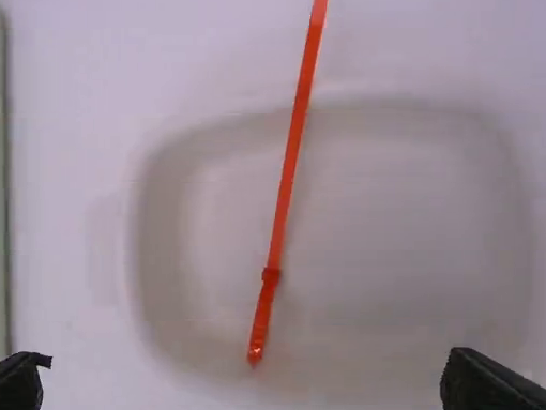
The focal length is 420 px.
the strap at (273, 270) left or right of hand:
Right
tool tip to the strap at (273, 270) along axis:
127 mm
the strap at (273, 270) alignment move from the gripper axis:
Right by 16 mm, down by 53 mm
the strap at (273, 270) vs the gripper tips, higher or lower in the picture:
Higher
